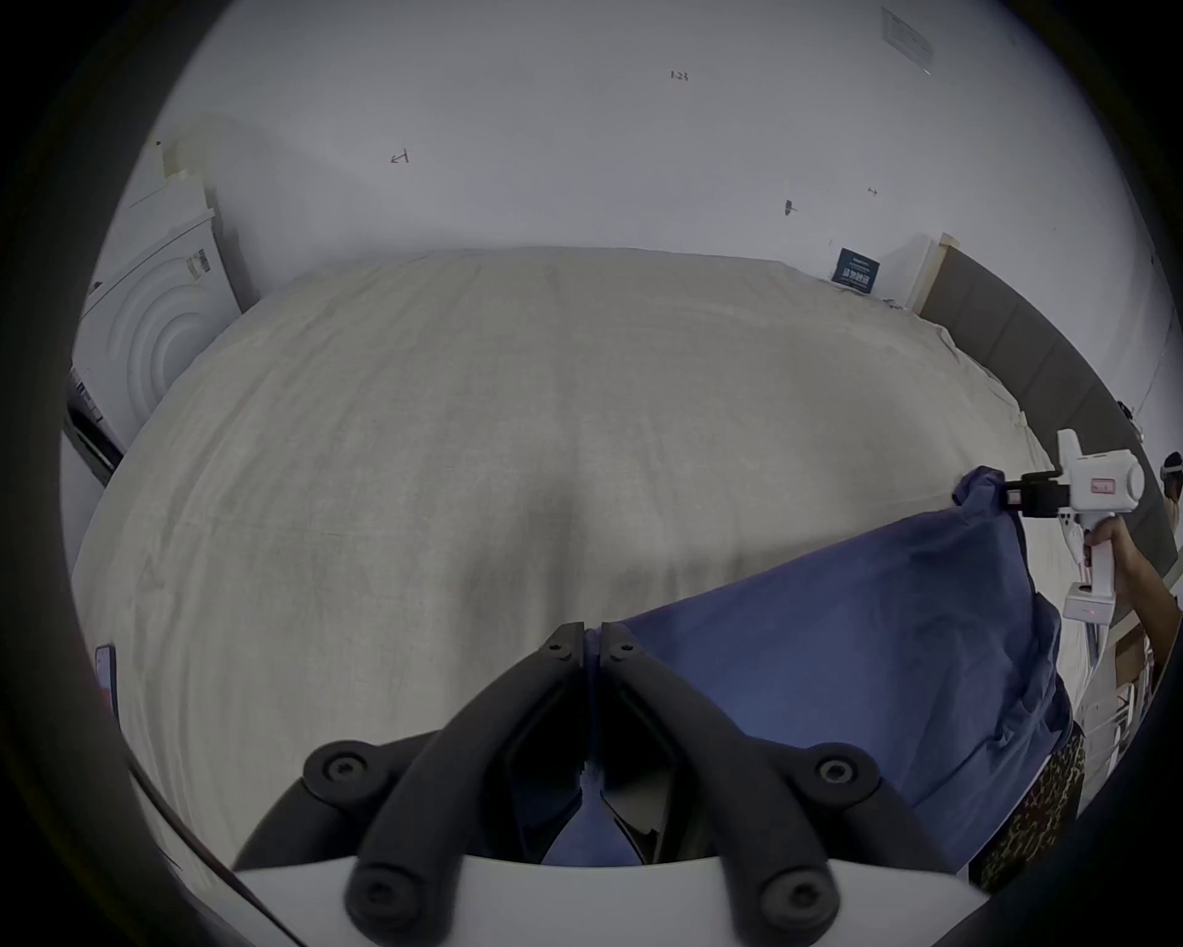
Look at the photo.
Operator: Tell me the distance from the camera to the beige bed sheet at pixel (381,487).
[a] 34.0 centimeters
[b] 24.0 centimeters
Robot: [b]
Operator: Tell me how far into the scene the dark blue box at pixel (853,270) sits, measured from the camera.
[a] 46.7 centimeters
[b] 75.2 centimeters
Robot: [b]
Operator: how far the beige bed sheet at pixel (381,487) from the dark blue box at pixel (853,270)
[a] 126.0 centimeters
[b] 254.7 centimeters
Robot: [a]
